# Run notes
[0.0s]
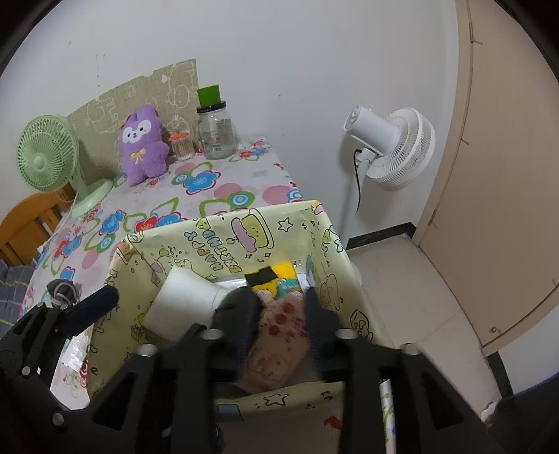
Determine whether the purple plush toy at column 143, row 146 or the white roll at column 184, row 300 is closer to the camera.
the white roll
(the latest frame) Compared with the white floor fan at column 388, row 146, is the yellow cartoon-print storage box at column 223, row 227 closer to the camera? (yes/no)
yes
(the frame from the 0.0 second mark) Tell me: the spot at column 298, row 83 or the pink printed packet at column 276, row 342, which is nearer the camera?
the pink printed packet at column 276, row 342
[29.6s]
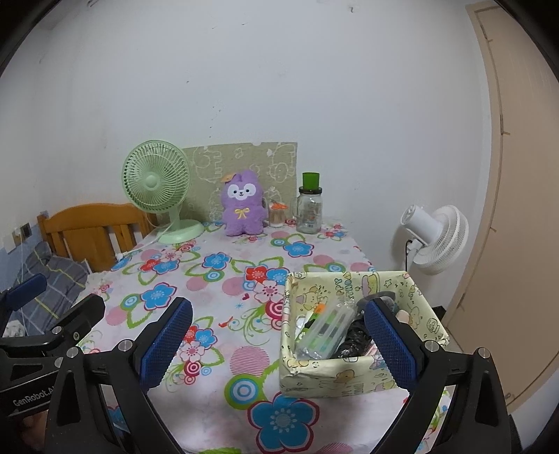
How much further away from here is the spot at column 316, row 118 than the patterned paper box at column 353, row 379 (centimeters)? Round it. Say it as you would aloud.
forty-eight centimetres
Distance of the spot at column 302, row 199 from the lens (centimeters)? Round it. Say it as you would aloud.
sixty-five centimetres
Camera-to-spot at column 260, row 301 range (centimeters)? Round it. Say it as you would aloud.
forty centimetres
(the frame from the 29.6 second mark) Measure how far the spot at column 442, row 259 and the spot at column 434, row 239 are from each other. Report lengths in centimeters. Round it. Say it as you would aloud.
ten centimetres
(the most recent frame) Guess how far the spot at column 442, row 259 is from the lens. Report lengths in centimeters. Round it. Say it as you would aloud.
fifty-eight centimetres
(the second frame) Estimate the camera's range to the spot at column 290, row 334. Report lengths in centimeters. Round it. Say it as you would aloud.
twenty-two centimetres
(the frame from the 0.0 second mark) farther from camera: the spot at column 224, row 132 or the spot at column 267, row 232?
the spot at column 224, row 132
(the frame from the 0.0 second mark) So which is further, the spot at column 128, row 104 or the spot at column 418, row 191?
the spot at column 418, row 191
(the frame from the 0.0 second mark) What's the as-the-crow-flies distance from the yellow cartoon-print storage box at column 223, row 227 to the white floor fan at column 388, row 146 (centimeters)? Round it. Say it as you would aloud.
fifty-seven centimetres
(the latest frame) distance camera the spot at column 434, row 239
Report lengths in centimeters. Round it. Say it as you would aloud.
sixty-four centimetres
